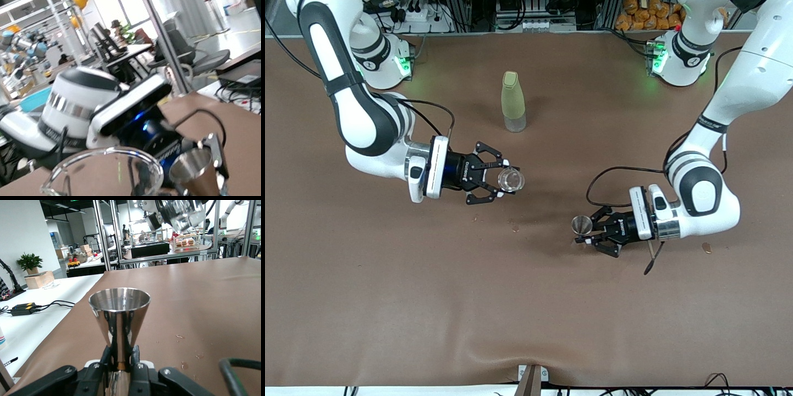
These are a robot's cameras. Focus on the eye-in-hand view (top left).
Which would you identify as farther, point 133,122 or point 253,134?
point 253,134

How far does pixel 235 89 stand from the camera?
1.137 m

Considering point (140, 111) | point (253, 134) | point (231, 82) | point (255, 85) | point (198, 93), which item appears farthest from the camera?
point (198, 93)

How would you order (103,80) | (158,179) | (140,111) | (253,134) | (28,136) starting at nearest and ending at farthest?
(158,179) → (140,111) → (103,80) → (28,136) → (253,134)

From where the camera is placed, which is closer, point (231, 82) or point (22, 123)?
point (22, 123)

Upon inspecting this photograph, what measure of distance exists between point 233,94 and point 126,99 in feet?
3.064

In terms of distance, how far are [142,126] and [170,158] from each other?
0.041 meters

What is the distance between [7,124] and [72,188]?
26.7 cm

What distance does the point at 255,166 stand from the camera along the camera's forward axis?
705 mm

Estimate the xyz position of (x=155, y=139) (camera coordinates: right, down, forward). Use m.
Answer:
(0.024, 0.040, 0.299)

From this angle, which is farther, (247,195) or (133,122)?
(247,195)

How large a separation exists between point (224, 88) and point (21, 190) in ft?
2.886

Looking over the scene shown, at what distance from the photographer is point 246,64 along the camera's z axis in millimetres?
1313

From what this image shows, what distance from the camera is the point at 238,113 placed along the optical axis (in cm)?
99.8

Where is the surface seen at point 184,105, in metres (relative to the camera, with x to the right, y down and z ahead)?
(0.222, 0.031, 1.283)

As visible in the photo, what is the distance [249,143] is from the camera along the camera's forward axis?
31.75 inches

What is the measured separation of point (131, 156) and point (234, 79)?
1096 mm

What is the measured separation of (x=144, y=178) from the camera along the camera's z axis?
160 millimetres

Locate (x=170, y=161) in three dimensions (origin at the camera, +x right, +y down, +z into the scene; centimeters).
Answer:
(3.8, 5.9, 29.2)

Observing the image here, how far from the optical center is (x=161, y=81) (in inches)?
11.97

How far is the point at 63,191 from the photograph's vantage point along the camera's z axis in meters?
0.151

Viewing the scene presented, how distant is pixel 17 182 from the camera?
4.284ft

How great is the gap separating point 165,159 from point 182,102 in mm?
1047
